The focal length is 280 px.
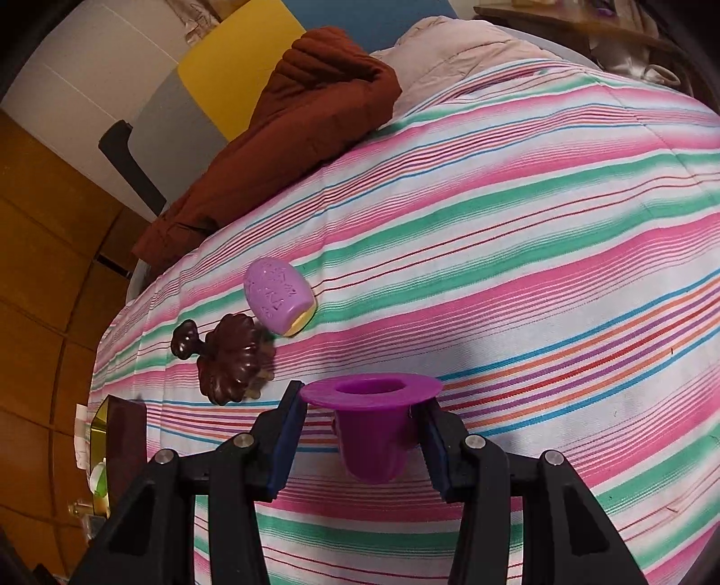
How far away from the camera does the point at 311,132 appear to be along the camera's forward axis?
204 mm

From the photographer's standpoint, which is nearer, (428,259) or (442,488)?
(442,488)

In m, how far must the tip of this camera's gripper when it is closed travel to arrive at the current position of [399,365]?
0.025

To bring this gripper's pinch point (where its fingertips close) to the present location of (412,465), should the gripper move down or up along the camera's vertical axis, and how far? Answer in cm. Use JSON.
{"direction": "down", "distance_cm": 3.5}

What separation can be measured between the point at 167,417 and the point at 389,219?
0.274 m

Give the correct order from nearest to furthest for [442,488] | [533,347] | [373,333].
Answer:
1. [442,488]
2. [533,347]
3. [373,333]

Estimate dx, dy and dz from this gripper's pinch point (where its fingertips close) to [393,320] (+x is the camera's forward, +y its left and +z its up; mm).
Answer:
(22, -18, 34)

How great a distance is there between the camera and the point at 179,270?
0.334m

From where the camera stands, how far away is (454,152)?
178 mm

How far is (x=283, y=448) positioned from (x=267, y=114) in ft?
1.551

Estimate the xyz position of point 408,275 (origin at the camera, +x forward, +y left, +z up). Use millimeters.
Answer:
(158, -29, 23)

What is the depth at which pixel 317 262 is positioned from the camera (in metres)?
0.197

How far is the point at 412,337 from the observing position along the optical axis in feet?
0.467

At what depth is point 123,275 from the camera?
3.118 ft

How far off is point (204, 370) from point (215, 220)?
0.705ft

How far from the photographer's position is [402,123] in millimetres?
219

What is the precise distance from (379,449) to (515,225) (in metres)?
0.137

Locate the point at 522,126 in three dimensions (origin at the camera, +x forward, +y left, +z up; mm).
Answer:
(156, -132, 152)

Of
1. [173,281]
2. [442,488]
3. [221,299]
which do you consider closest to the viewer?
[442,488]

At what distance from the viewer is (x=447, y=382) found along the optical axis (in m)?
0.125

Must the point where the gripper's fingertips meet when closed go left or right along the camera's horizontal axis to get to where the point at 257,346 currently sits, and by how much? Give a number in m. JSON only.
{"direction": "left", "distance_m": 0.062}

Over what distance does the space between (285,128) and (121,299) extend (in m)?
1.249

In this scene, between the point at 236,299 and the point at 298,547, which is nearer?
the point at 298,547

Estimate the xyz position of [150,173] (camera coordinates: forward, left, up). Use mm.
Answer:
(687, 749, 510)

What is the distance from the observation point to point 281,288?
171mm

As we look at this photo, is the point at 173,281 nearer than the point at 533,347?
No
